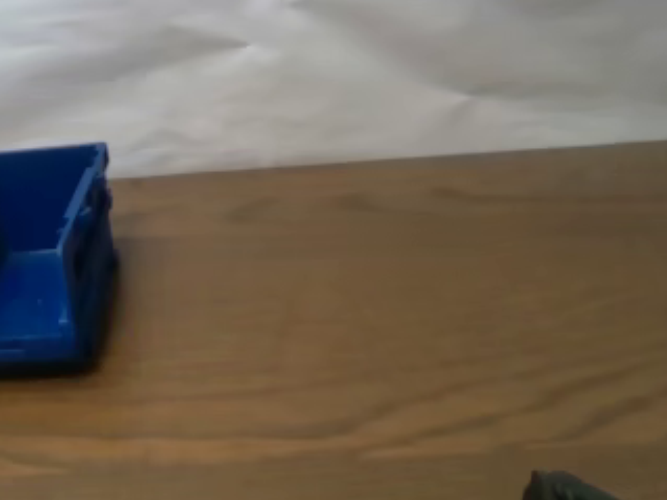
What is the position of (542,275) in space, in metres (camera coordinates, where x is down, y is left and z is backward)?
(0.016, -0.130, -0.467)

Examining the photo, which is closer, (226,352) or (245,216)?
(226,352)

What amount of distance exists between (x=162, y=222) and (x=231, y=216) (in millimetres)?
55

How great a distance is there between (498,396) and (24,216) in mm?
336

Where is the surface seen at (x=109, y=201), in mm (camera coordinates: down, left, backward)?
(-32, 146, -430)

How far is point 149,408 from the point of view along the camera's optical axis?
1.132ft

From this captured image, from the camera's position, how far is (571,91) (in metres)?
0.605

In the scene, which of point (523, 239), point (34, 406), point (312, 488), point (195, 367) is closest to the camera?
point (312, 488)

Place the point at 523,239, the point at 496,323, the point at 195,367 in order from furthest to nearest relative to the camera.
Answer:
1. the point at 523,239
2. the point at 496,323
3. the point at 195,367

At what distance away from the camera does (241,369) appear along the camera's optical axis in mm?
377

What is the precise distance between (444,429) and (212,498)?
0.386ft

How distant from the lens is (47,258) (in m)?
0.472

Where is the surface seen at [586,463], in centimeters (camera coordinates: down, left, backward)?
(9.6, -11.1, -32.9)

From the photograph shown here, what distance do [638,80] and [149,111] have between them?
1.315 ft

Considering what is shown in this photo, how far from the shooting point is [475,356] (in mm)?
393

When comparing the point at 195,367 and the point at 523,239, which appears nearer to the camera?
the point at 195,367

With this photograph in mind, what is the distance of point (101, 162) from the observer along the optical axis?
419 millimetres

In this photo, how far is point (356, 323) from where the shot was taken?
41.7 cm

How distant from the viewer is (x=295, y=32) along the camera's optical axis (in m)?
0.542

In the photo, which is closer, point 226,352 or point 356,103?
point 226,352

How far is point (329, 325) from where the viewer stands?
1.359 ft

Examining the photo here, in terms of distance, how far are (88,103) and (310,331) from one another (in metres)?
0.287

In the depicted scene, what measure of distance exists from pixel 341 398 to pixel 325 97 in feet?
0.960
